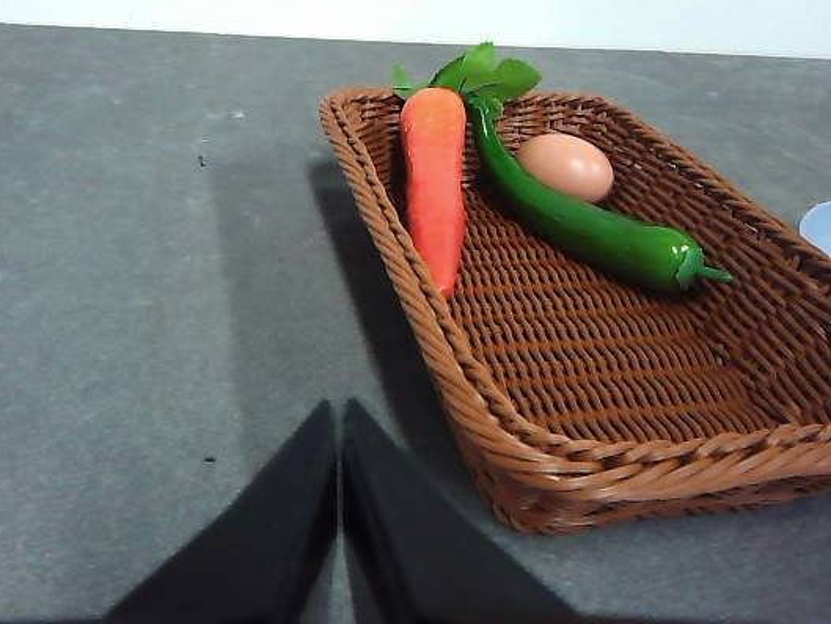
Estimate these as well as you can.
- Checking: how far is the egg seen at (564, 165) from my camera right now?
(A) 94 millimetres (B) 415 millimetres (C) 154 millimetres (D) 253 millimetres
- B
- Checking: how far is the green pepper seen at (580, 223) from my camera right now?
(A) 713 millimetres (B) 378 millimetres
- B
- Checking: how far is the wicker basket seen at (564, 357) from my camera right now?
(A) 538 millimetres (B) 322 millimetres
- B
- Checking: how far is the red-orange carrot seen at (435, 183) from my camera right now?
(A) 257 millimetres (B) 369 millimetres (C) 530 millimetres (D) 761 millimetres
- B
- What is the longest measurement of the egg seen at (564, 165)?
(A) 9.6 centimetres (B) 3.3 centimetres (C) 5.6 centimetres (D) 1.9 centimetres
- C
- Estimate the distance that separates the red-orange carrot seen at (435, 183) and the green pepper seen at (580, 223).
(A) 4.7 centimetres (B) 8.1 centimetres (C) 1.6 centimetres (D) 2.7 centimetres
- B
